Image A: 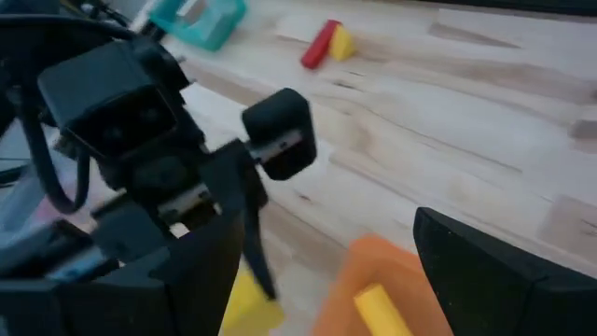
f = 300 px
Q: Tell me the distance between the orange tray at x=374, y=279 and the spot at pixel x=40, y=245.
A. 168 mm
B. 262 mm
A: B
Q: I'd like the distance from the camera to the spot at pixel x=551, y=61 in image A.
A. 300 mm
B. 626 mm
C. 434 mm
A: A
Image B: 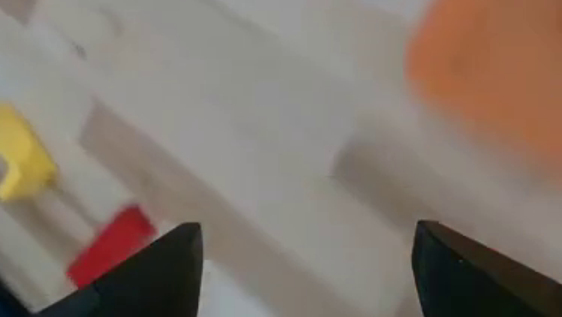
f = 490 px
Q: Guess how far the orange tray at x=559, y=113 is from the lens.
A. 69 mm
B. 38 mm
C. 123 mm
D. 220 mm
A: D
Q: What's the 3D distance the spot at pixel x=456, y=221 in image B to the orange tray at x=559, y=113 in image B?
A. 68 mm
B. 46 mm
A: A
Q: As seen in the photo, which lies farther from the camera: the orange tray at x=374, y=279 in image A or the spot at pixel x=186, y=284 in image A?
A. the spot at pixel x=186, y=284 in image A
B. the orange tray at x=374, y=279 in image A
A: B
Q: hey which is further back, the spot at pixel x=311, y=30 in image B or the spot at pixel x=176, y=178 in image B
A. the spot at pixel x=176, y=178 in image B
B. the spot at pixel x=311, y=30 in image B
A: A
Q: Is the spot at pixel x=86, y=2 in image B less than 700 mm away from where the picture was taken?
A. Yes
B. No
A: A
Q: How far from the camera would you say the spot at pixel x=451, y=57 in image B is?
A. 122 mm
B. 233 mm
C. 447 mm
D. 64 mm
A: B
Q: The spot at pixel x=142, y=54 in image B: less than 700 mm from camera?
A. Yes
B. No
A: A
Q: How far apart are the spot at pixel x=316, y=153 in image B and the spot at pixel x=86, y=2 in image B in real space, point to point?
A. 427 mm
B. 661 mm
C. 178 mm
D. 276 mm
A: C
